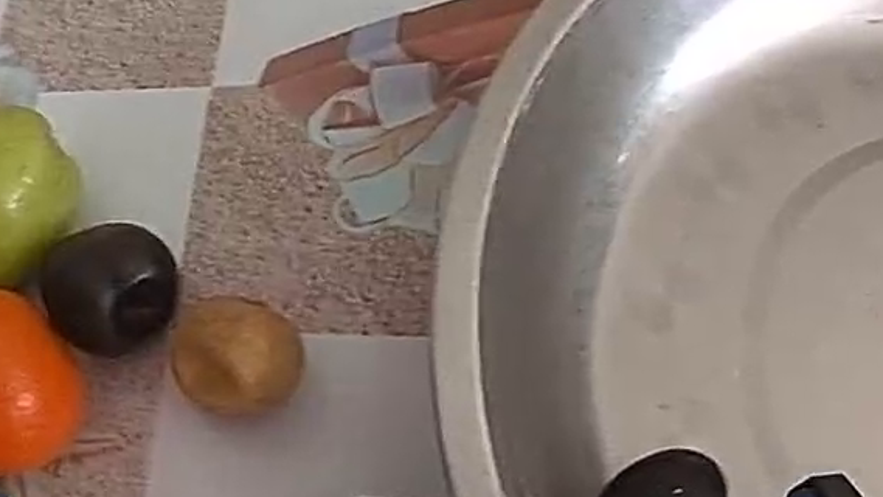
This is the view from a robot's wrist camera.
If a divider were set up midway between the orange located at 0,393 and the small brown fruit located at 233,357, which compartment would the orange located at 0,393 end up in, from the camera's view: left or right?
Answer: left
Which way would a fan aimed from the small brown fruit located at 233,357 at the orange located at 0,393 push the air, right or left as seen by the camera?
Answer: left
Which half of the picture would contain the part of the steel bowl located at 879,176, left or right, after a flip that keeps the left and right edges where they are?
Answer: right
